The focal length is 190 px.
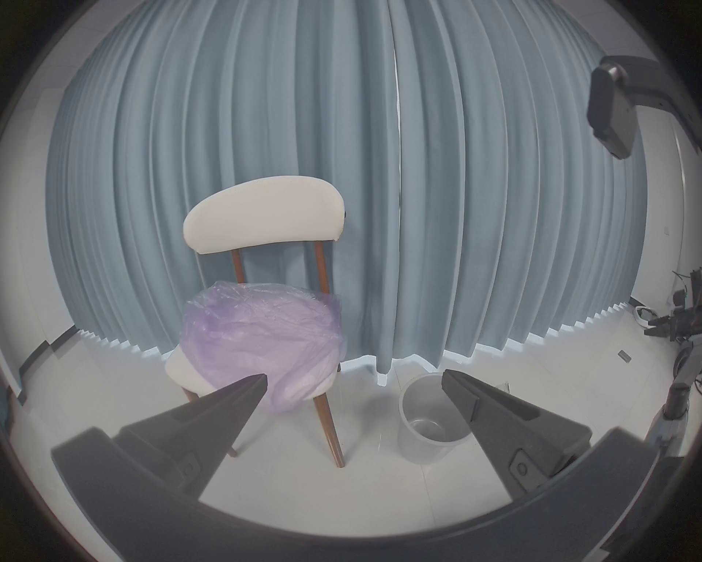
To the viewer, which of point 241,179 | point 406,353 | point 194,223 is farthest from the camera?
point 406,353

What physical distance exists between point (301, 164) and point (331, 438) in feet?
2.478

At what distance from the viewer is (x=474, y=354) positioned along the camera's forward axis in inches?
32.67

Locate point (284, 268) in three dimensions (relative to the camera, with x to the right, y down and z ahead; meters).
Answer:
(-0.242, -0.046, 0.664)

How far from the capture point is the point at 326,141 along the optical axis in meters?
0.495

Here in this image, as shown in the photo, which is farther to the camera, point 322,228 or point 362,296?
point 362,296

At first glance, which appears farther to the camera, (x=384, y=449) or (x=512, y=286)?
(x=512, y=286)

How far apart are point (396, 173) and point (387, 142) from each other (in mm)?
96

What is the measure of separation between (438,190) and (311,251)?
48.8 centimetres

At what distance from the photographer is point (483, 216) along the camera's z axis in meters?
0.598

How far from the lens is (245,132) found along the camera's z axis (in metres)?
0.473

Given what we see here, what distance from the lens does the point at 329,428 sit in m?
0.340

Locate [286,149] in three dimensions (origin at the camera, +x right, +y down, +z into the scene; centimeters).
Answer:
(-19.9, -40.5, 49.4)

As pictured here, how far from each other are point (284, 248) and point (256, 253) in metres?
0.101

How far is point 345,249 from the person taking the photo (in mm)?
607

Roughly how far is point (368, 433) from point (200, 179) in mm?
1067

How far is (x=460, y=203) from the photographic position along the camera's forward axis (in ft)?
1.741

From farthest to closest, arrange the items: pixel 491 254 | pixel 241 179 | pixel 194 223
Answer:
1. pixel 491 254
2. pixel 241 179
3. pixel 194 223

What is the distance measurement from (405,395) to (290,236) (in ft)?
1.781

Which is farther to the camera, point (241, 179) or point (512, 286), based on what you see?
point (512, 286)

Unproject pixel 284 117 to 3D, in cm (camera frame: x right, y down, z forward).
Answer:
(-20.9, -51.1, 45.5)

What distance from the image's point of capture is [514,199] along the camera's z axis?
583 millimetres

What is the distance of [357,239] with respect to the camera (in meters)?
0.610
